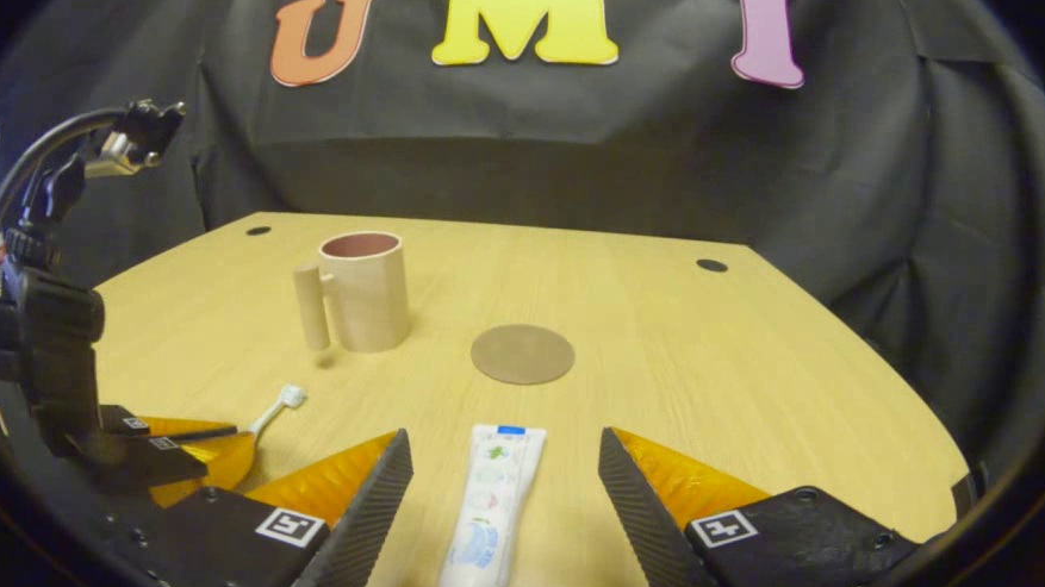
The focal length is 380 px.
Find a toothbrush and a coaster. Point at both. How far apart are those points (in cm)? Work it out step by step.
Toothbrush: pixel (278, 406), depth ≈ 23.5 cm
Coaster: pixel (523, 355), depth ≈ 33.1 cm
Gap across the image ≈ 19.3 cm
Depth gap = 33.1 - 23.5 = 9.6 cm
Total distance = √(gap across the image² + depth gap²) = √(19.3² + 9.6²) = 21.6 cm
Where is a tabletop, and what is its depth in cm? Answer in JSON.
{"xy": [760, 362], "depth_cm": 31.1}
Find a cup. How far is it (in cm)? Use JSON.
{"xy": [361, 291], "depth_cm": 29.9}
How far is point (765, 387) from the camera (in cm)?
27.5
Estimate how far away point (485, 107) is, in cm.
65.3
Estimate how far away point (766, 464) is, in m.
0.19
